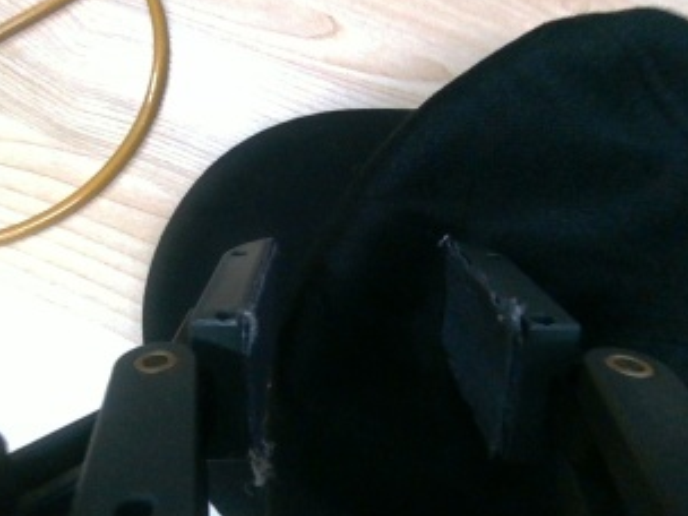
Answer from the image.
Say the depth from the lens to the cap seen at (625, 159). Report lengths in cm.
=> 13.2 cm.
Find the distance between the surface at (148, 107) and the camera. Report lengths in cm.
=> 19.0 cm.
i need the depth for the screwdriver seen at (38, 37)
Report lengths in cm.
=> No screwdriver in view, so I can't say.
